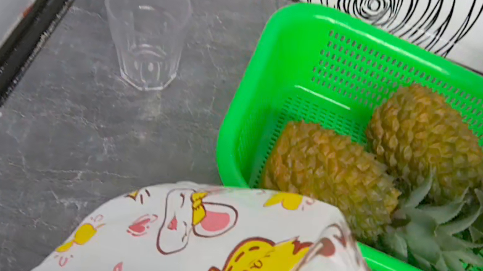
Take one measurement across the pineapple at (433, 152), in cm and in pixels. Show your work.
Real size ≈ 12.0 cm
Edge pixels: (386, 100), (468, 191)
Size in pixels = sqrt((468 - 386)^2 + (191 - 100)^2) = 122 px
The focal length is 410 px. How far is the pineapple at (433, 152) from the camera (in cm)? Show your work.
Depth = focal length * real size / size in pixels = 410 * 12.0 / 122 = 40.3 cm
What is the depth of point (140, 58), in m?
0.43
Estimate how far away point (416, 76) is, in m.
0.48
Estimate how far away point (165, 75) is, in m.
0.47
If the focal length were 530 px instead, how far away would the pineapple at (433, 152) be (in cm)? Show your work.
Depth = focal length * real size / size in pixels = 530 * 12.0 / 122 = 52.1 cm
